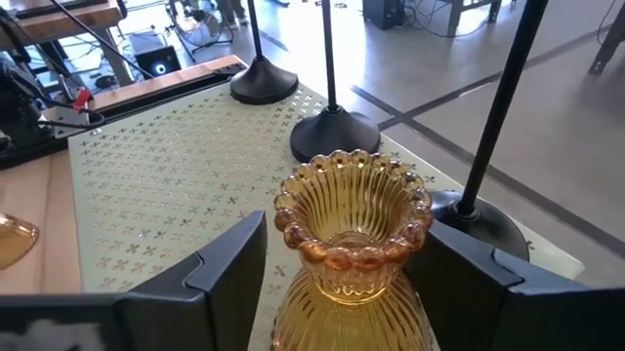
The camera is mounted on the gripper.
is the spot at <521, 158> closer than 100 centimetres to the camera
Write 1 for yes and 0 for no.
0
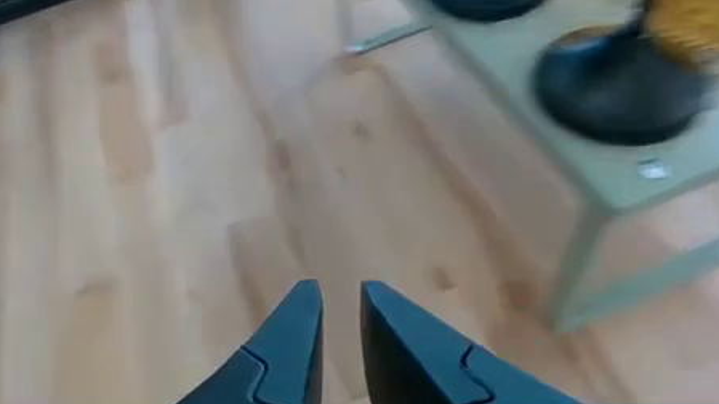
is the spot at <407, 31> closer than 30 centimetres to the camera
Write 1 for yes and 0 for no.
0
